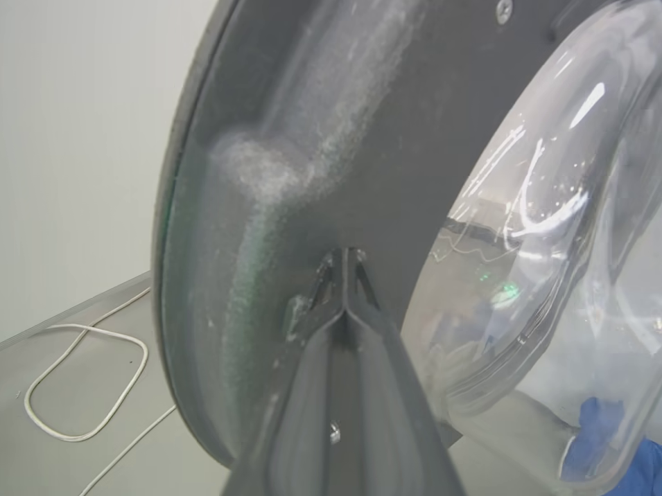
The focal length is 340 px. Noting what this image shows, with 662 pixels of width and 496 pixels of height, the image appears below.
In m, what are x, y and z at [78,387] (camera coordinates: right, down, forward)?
(-0.477, 0.264, 0.657)

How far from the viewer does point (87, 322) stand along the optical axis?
74.9cm

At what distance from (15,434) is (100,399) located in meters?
0.134

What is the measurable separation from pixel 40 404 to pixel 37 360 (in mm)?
114

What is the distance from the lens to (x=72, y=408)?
0.625 metres

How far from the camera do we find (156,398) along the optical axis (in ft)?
2.125

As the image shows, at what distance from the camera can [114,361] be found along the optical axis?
2.296 feet

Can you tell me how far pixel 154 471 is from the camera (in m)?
0.557

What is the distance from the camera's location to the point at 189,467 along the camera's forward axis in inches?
22.23

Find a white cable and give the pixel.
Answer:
(82, 386)

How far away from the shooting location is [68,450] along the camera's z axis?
1.878 ft

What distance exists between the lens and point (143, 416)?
621mm

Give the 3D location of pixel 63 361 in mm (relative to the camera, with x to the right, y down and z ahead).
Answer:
(-539, 230, 700)

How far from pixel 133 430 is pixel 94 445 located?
60mm
